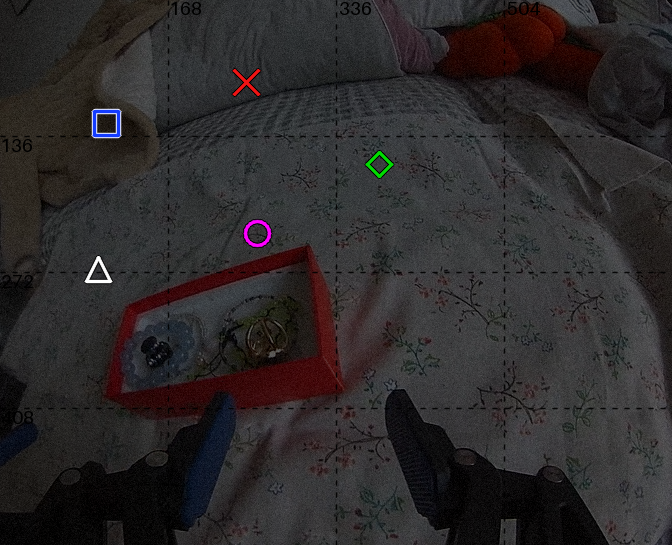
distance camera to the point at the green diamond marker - 38.7 centimetres
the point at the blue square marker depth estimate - 63.4 centimetres
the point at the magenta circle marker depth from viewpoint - 35.1 centimetres
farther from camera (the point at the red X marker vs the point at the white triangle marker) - the point at the red X marker
